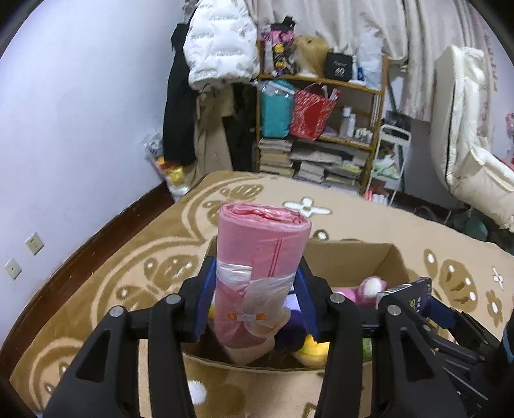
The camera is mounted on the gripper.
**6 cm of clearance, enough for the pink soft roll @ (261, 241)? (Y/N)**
Y

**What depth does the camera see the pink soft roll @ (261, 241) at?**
About 93 mm.

